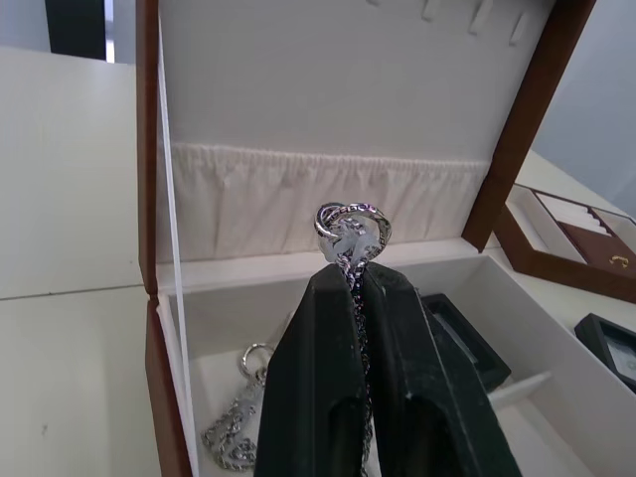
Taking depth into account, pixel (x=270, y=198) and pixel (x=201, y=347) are 3.2 inches apart.
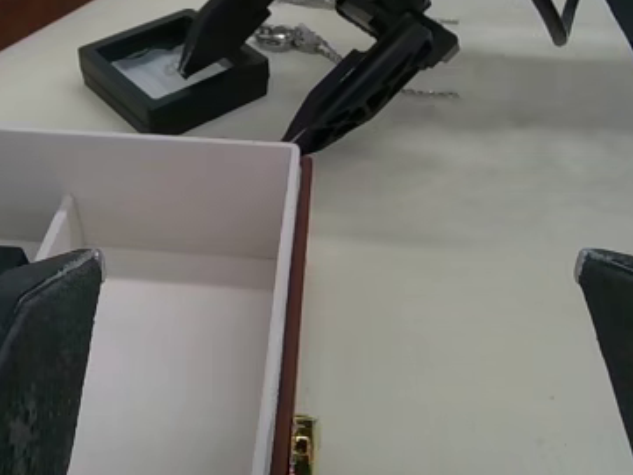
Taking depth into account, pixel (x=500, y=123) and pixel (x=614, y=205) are 2.6 inches apart.
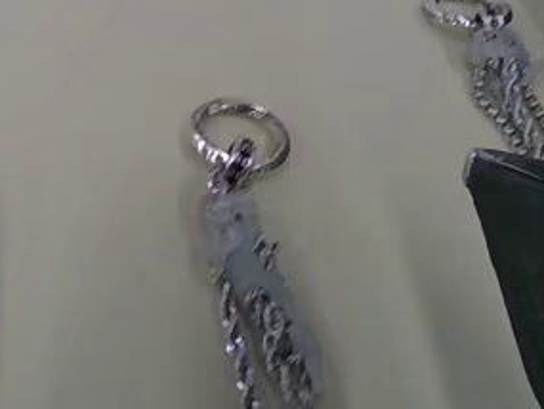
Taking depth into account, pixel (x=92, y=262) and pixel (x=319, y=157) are 2.0 inches apart.
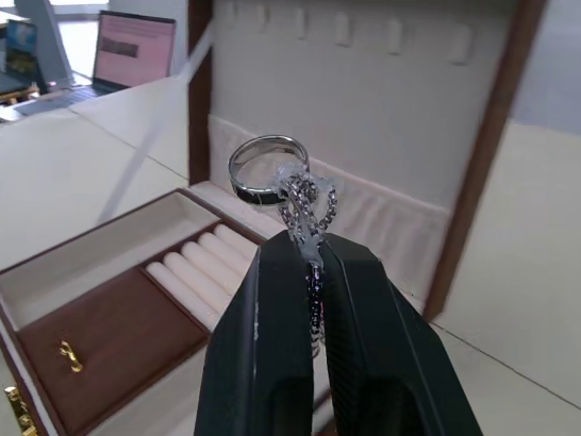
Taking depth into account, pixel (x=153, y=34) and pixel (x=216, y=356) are 47.5 inches apart.
